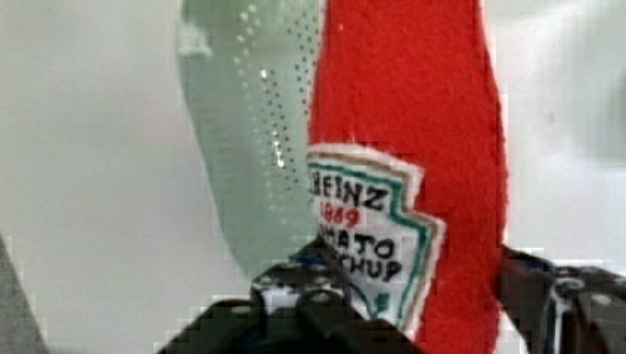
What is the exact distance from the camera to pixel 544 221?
0.317 meters

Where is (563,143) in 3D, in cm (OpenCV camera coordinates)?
(16.7, -1.9, 31.1)

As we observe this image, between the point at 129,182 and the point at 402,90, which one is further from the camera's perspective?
the point at 129,182

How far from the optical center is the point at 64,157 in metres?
0.309

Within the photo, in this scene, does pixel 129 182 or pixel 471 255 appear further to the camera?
pixel 129 182

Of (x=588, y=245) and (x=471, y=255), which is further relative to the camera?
(x=588, y=245)

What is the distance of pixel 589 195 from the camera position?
31.6 cm

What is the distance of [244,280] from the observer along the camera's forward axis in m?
0.316

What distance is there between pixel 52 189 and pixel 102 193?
0.107 ft

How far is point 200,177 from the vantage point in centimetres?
32.3

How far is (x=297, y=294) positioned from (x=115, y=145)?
247 mm

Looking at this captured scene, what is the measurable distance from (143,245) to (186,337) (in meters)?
0.237

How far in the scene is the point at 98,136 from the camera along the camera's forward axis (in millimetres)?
310

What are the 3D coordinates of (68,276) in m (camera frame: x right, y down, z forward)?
(-0.168, 0.071, 0.308)

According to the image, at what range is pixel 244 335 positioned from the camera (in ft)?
0.312

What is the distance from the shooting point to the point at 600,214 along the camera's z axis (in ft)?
1.043

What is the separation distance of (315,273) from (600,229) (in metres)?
0.278

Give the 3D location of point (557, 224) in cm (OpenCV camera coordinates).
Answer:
(16.5, 3.7, 31.7)

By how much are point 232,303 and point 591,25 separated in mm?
303

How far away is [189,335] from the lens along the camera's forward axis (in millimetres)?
94

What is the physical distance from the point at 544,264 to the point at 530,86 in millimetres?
204
